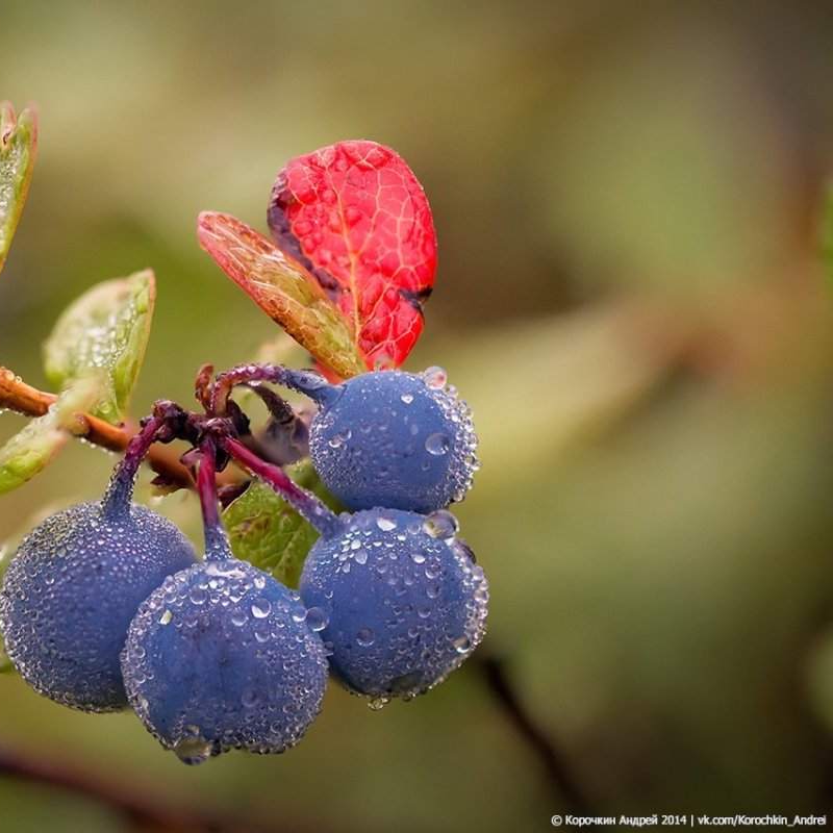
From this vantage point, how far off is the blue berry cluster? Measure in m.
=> Approximately 0.082 meters.
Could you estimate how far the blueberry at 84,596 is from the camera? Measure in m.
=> 0.085 meters from the camera.
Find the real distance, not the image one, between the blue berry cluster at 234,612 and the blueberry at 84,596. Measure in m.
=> The distance is about 0.008 meters.
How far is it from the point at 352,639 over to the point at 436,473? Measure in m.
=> I get 0.010 meters.
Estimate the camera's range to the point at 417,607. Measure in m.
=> About 0.084 meters.
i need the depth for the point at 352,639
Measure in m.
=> 0.084 meters, roughly.
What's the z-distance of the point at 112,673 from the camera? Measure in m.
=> Around 0.087 meters.
